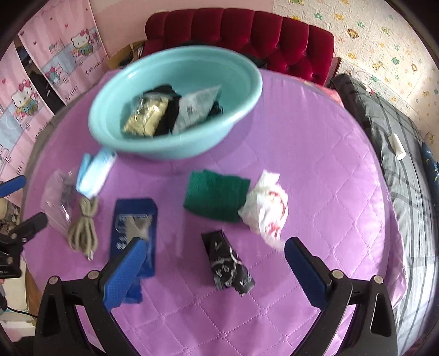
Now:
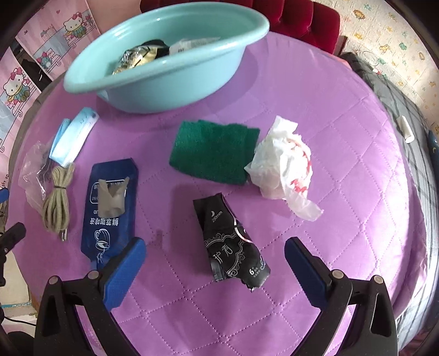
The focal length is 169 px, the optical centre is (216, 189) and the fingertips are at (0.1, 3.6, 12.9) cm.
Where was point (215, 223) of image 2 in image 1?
[217, 250]
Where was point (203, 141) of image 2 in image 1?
[208, 190]
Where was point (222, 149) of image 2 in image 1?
[222, 196]
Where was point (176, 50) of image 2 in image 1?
[185, 107]
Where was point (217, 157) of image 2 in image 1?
[219, 202]
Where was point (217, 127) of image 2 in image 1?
[219, 178]
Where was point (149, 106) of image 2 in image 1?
[164, 158]
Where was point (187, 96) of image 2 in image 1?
[195, 152]
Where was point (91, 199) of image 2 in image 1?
[116, 228]
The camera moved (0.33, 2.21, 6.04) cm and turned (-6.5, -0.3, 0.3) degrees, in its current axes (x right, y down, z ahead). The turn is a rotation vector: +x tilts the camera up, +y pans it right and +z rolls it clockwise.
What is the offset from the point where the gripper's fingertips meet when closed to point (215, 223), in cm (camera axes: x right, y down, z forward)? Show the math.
Same point in image 1: (217, 250)
Lens distortion: small
Corrected for the turn = (217, 250) rotated by (6.5, 0.3, -0.3) degrees = (218, 229)
Shift in y = 229 − 223 = 6 px, too small to triangulate
Depth ≈ 12.7 cm
Right of the camera = (x − centre x) × depth ÷ focal length = (215 − 216) × 12.7 ÷ 169 = -0.1 cm
Down from the camera = (y − centre y) × depth ÷ focal length = (223 − 189) × 12.7 ÷ 169 = 2.6 cm
From the fingertips = (right, down, depth) − fingertips = (-0.1, 2.6, 12.7) − (0.1, 3.6, 12.9) = (-0.2, -1.0, -0.2) cm
Would closing now pinch that exact spot? maybe
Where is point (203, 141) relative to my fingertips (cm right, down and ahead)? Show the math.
Same point in image 1: (208, 190)
Lens distortion: small
Corrected for the turn = (208, 190) rotated by (6.5, 0.3, -0.3) degrees = (209, 171)
Shift in y = 171 − 141 = 30 px
Pixels from centre = 171 − 189 = -18 px
Depth = (focal length × move down − pixels from centre × move ahead) ÷ shift = (169 × 2.21 − (-18) × 6.04) ÷ 30 = (373.49 − (-108.72)) ÷ 30 = 482.21 ÷ 30 = 16.1 cm
Right of the camera ≈ -1.3 cm
Down from the camera ≈ -4.8 cm
From the fingertips = (right, down, depth) − fingertips = (-1.3, -4.8, 16.1) − (0.1, 3.6, 12.9) = (-1.4, -8.4, 3.2) cm
Would closing now pinch that exact spot? no
